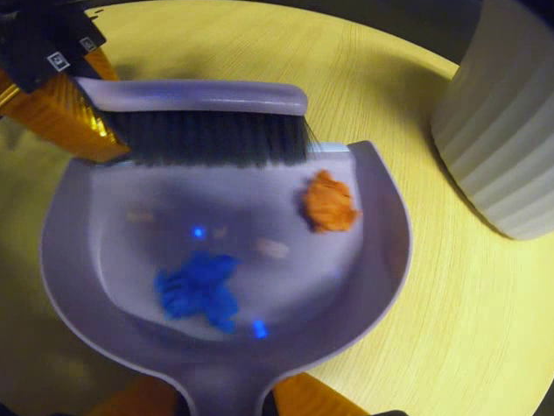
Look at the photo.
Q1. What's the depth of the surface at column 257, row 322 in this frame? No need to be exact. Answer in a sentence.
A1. In camera coordinates, the surface at column 257, row 322 has a depth of 5 inches.

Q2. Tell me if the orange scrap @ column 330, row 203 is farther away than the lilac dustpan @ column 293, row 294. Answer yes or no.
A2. Yes.

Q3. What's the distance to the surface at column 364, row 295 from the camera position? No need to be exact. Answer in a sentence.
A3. The surface at column 364, row 295 lies at roughly 5 inches from the camera.

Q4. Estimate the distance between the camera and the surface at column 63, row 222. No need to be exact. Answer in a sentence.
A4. From the lens, the surface at column 63, row 222 is about 5 inches away.

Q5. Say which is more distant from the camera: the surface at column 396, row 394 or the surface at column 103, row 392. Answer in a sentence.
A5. Comparing the surface at column 103, row 392 and the surface at column 396, row 394, the more distant object is the surface at column 396, row 394.

